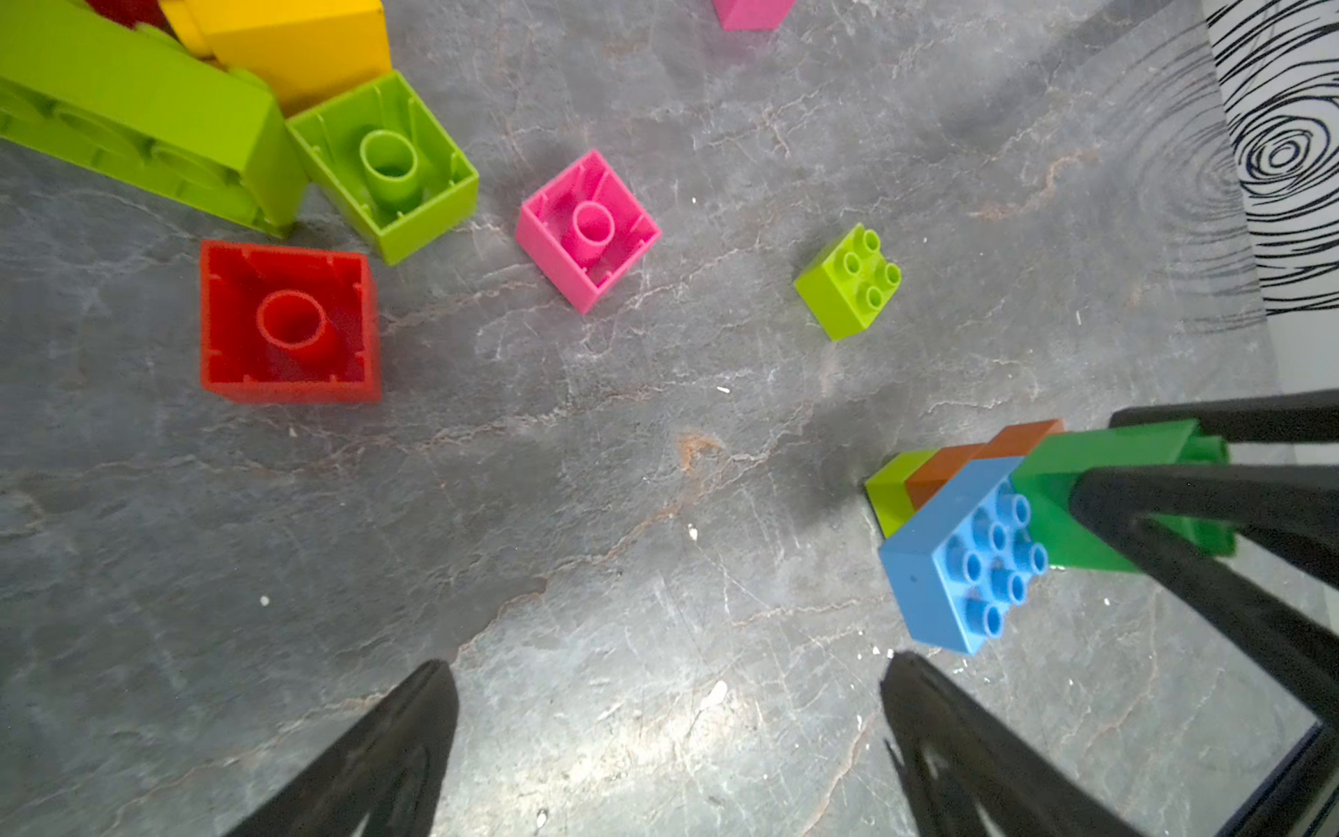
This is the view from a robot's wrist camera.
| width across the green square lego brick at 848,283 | 37 mm |
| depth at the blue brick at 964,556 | 137 mm |
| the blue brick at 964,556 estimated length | 55 mm |
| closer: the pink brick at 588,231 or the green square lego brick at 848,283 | the pink brick |
